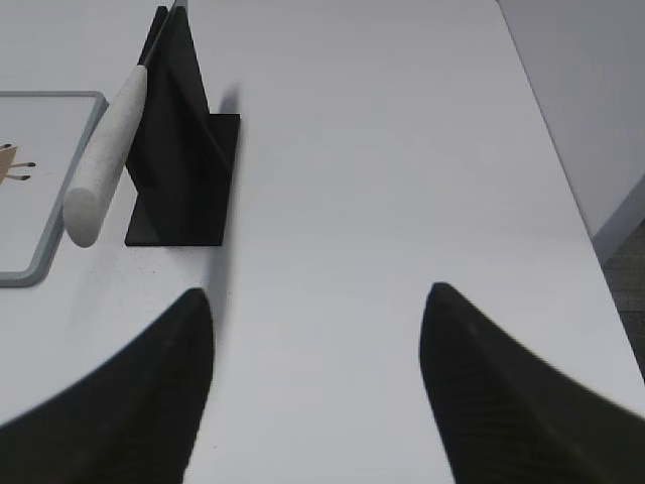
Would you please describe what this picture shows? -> A white tabletop is seen from above, with a black stand holding a light-coloured, rounded handle-like object, part of a grey-rimmed tray at the left, and two dark gripper fingers at the bottom.
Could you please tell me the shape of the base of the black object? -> The base of the black object is rectangular.
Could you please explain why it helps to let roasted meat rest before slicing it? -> Resting helps the meat keep more of its juices when it is sliced.
Which is nearer to us in this shot, the surface at [292, 256] or the surface at [96, 150]? -> surface at [96, 150]
Of the surface at [402, 41] and the surface at [411, 394], is the latter farther from the camera? (Y/N) -> N
What depth does the camera see the stand located at [181, 151] at? Use cm. Roughly is fine. -> 38
The surface at [97, 268] and the surface at [570, 101]: which of them is farther from the lens? -> surface at [570, 101]
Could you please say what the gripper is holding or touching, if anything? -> Nothing at all
